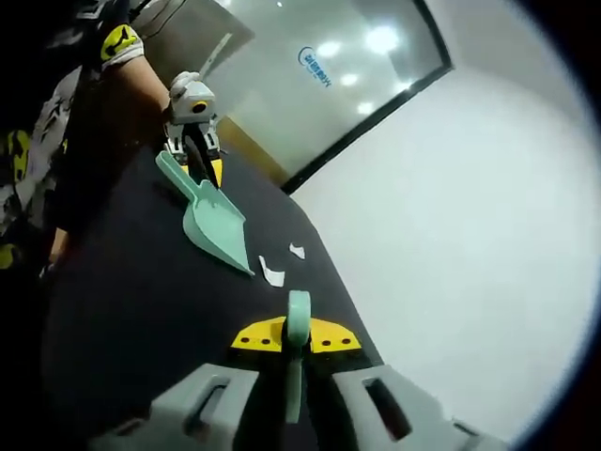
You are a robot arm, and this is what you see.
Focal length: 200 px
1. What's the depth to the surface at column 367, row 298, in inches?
23.8 inches
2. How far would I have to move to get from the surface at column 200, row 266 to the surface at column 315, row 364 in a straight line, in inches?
7.7 inches
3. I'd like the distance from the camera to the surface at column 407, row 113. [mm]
875 millimetres
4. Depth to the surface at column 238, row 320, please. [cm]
20.4 centimetres
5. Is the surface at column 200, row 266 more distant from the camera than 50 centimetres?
no
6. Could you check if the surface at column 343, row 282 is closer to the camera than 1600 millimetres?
yes
